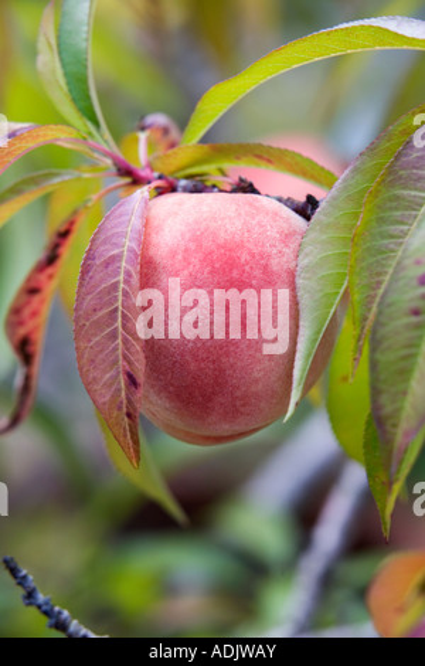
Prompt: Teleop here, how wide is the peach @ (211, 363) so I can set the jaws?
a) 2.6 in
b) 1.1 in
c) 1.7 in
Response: a

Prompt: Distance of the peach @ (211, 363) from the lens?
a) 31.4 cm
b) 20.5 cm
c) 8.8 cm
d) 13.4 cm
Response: a

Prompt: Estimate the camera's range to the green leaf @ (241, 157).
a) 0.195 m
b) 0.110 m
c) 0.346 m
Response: c

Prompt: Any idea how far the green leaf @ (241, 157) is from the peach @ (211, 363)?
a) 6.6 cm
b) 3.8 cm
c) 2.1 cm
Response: a

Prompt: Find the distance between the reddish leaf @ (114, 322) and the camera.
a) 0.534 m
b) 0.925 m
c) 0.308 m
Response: c

